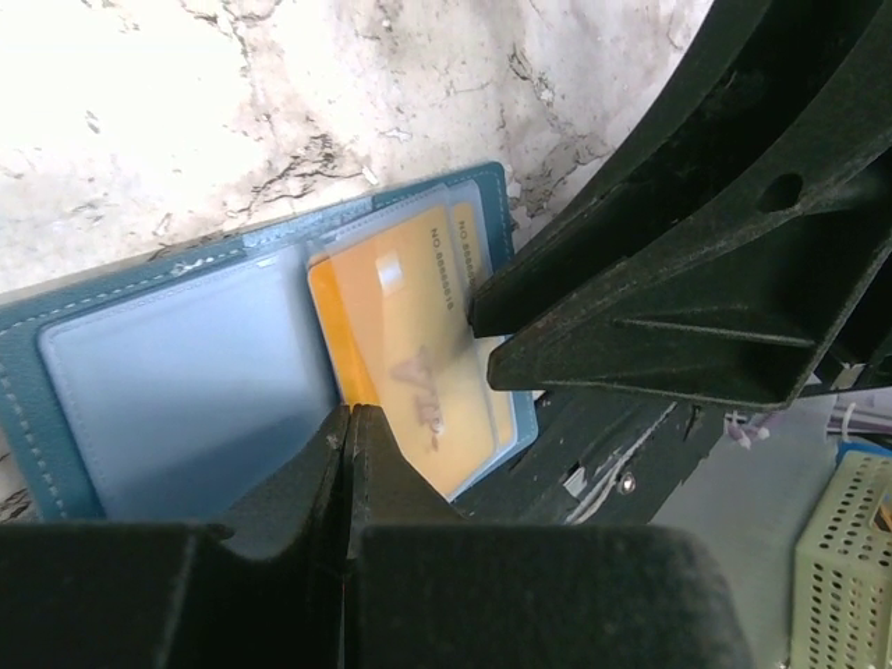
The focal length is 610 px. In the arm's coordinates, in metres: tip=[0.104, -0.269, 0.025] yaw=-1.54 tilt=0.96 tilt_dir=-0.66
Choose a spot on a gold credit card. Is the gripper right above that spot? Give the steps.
Gold credit card: at (407, 358)
Where the gripper would land: (307, 401)
Error right in the picture ~ 0.027 m
Error up in the picture ~ 0.009 m
Picture right, in the arm's axes = (cos(yaw), sin(yaw)) = (cos(-1.54), sin(-1.54)) = (0.031, -1.000)
Picture up, in the arm's axes = (-sin(yaw), cos(yaw)) = (1.000, 0.031)
Move = error right * picture right + error up * picture up = 0.027 * (0.031, -1.000) + 0.009 * (1.000, 0.031) = (0.010, -0.027) m
Goal = tip + move = (0.104, -0.269) + (0.010, -0.027) = (0.114, -0.296) m
Length of the move = sqrt(0.010**2 + (-0.027)**2) = 0.029 m
Lined up (within 0.02 m)? 0.029 >= 0.02, so no
